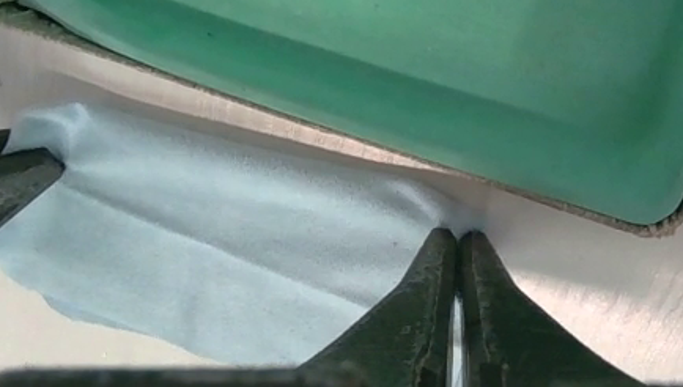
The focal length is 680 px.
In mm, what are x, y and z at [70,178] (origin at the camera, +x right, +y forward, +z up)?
(-69, 191, 4)

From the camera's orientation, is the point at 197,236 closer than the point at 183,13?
No

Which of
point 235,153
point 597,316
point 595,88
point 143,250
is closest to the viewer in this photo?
point 595,88

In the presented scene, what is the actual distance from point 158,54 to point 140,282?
0.242 feet

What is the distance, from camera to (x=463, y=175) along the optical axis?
0.132 meters

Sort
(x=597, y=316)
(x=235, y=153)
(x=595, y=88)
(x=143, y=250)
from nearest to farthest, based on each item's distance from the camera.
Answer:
(x=595, y=88) < (x=597, y=316) < (x=235, y=153) < (x=143, y=250)

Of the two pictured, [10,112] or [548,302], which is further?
[10,112]

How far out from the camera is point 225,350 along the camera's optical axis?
195mm

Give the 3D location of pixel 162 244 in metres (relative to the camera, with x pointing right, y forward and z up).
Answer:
(-0.046, 0.191, -0.013)

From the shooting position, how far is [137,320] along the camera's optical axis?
0.672 feet

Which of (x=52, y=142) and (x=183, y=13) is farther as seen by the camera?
(x=52, y=142)

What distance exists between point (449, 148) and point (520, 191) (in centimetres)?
1.6

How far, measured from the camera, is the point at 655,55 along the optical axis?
11.7 cm

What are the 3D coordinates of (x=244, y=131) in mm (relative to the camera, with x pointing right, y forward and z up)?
(-22, 166, 15)

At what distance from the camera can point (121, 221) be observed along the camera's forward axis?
0.192 m

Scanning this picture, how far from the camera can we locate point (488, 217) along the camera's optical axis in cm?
14.7

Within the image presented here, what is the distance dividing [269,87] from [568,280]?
77mm

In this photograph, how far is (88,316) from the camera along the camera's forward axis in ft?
0.699

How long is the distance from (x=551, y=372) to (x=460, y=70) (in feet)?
0.250

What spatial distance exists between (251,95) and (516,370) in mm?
90

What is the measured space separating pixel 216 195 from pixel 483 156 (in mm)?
74

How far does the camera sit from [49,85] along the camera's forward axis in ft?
0.607

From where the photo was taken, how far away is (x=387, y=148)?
13.7 centimetres
